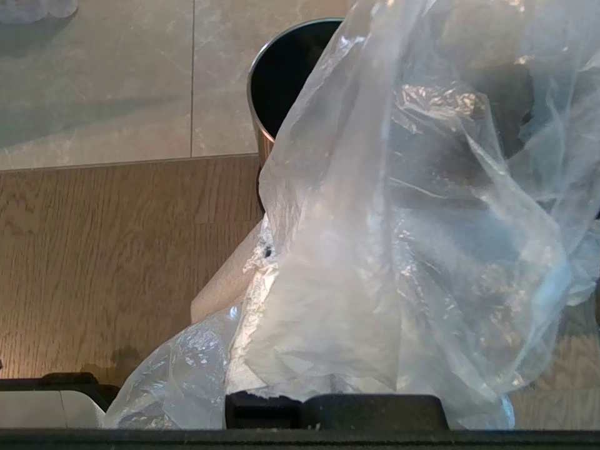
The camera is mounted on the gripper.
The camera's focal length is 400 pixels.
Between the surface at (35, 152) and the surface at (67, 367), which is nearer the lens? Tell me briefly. The surface at (67, 367) sits closer.
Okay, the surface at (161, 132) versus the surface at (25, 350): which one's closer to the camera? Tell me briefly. The surface at (25, 350) is nearer.
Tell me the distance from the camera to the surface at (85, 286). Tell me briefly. 68.9 centimetres from the camera.
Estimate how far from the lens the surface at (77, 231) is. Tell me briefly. It's 71.8 centimetres away.
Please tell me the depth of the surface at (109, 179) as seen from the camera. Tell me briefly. Close to 75.1 centimetres.
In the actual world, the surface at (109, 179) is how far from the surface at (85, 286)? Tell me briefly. It comes to 20.7 centimetres.
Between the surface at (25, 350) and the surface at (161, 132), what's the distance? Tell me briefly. Close to 46.2 centimetres.
